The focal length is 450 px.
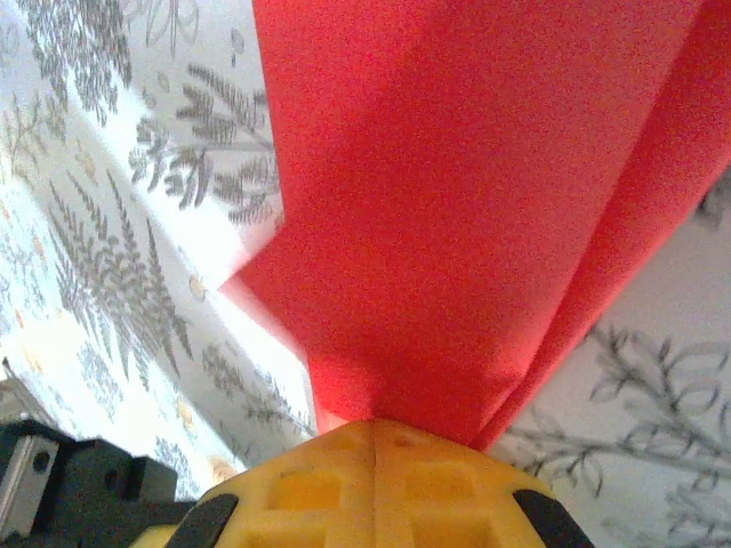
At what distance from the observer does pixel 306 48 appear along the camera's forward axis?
7.4 centimetres

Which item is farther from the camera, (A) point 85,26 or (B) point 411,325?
(A) point 85,26

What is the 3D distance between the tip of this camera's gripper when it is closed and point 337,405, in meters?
0.011

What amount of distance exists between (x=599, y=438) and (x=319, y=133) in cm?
6.6

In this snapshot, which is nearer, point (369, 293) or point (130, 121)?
point (369, 293)

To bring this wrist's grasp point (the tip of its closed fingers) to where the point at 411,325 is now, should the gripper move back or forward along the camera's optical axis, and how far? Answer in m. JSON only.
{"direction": "back", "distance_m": 0.017}

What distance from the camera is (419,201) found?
2.66 inches

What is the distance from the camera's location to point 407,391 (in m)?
0.082

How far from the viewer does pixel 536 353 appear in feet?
0.212

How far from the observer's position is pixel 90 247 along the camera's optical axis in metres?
0.191

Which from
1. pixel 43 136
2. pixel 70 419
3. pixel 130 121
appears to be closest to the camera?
pixel 130 121

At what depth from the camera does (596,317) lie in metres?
0.060

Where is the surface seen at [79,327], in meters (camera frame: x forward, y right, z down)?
(0.246, -0.162, 0.030)

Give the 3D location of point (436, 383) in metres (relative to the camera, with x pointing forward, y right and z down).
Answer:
(0.077, 0.012, 0.019)

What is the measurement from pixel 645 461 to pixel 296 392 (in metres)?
0.080

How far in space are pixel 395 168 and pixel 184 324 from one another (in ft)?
0.364

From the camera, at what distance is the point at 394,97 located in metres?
0.065

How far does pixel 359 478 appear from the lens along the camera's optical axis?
0.067 m

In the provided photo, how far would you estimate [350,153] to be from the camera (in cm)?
7.4

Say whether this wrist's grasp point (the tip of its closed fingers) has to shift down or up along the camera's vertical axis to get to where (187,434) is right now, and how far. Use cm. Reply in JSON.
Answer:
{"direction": "down", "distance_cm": 3.0}

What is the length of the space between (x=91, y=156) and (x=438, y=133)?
14.9 centimetres

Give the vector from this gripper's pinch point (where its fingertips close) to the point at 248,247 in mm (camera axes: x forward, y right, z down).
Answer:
(17, -31, -42)

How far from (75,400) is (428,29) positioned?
36.2 centimetres

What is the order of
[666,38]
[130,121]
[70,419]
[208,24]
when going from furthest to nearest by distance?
1. [70,419]
2. [130,121]
3. [208,24]
4. [666,38]

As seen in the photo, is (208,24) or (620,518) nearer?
(620,518)

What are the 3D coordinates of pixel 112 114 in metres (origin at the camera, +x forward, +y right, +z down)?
(0.139, -0.081, -0.050)
